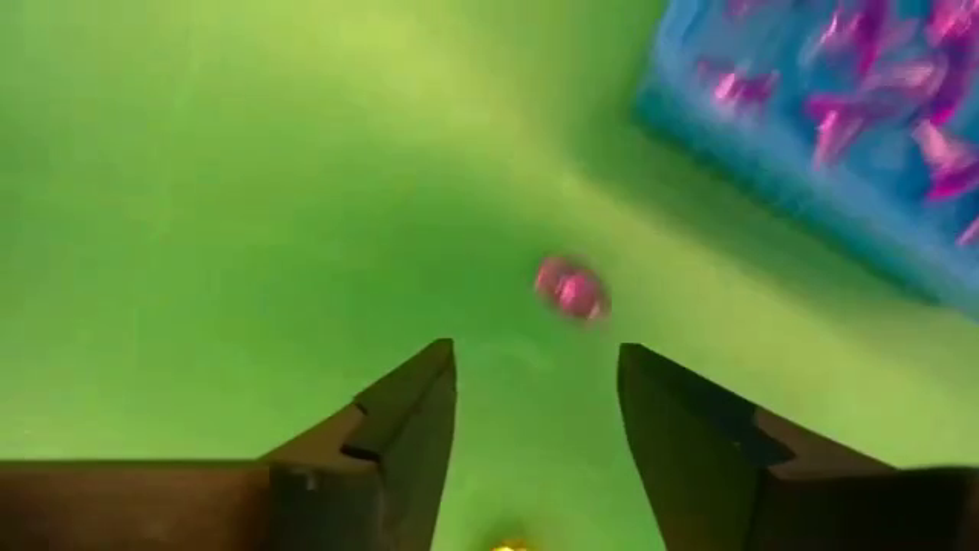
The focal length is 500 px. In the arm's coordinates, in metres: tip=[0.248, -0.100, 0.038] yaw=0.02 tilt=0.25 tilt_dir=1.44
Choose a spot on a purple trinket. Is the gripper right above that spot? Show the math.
Purple trinket: pixel (571, 288)
Going straight down, the gripper lands at: (531, 335)
Gap right in the image ≈ 0.010 m
Gap up in the image ≈ 0.013 m
Image right, in the arm's axes = (cos(yaw), sin(yaw)) = (cos(0.02), sin(0.02)) = (1.000, 0.020)
Image up, in the arm's axes = (-sin(yaw), cos(yaw)) = (-0.020, 1.000)
Move = gap right × image right + gap up × image up = 0.010 × (1.000, 0.020) + 0.013 × (-0.020, 1.000) = (0.010, 0.013) m
Goal = tip + move = (0.248, -0.100) + (0.010, 0.013) = (0.258, -0.087) m
Distance to move = √(0.010² + 0.013²) = 0.016 m
Lined up (within 0.02 m)? 0.016 < 0.02, so yes
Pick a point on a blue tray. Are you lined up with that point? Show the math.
Blue tray: pixel (828, 106)
Going straight down, the gripper lands at: (531, 335)
Gap right in the image ≈ 0.075 m
Gap up in the image ≈ 0.060 m
Image right, in the arm's axes = (cos(yaw), sin(yaw)) = (cos(0.02), sin(0.02)) = (1.000, 0.020)
Image up, in the arm's axes = (-sin(yaw), cos(yaw)) = (-0.020, 1.000)
Move = gap right × image right + gap up × image up = 0.075 × (1.000, 0.020) + 0.060 × (-0.020, 1.000) = (0.074, 0.061) m
Goal = tip + move = (0.248, -0.100) + (0.074, 0.061) = (0.322, -0.039) m
Distance to move = √(0.074² + 0.061²) = 0.096 m
Lined up (within 0.02 m)? 0.096 ≥ 0.02, so no
